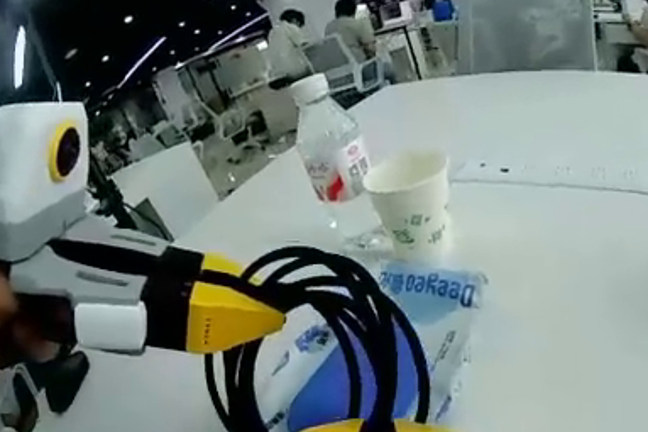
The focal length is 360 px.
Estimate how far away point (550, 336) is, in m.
0.230
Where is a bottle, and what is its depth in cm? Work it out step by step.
Position in the image: (330, 155)
Opposite edges: (308, 175), (366, 151)
Span in pixels = sqrt((366 - 308)^2 + (175 - 151)^2) = 63 px
Physical span ≈ 5.9 cm
Distance from the camera = focal length * physical span / span in pixels = 360 * 5.9 / 63 = 33.7 cm
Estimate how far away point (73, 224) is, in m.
0.137
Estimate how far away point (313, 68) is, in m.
2.965
